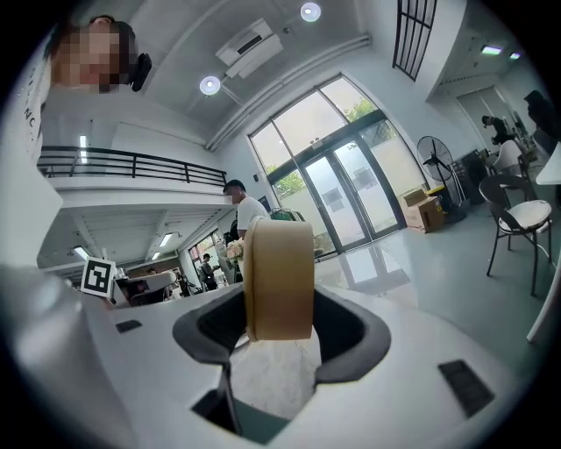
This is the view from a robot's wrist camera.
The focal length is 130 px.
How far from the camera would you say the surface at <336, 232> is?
~286 centimetres
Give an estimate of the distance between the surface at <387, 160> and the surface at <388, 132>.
~69 centimetres
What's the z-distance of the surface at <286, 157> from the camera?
~328 centimetres
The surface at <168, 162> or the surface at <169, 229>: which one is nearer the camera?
the surface at <168, 162>
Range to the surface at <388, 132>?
~211 centimetres
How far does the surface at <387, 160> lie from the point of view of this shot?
~223 centimetres
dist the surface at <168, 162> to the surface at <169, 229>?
~207 centimetres
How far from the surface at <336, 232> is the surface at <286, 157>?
~227 centimetres
